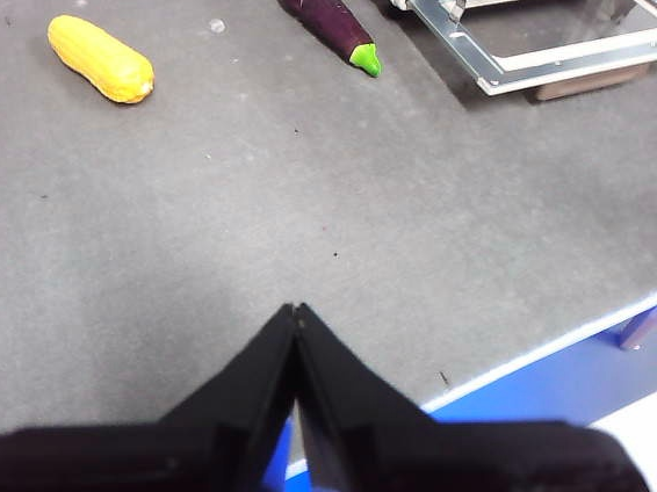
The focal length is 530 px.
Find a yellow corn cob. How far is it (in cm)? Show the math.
Pixel: (116, 69)
Endpoints: (87, 76), (113, 37)
Size in the image = √((113 - 87)² + (76 - 37)²) = 47 px
Physical size ≈ 4.4 cm
Depth = focal length · physical size / size in the image = 530 · 4.4 / 47 = 49.6 cm
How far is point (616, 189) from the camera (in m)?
0.469
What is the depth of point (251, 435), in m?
0.075
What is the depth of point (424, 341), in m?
0.369
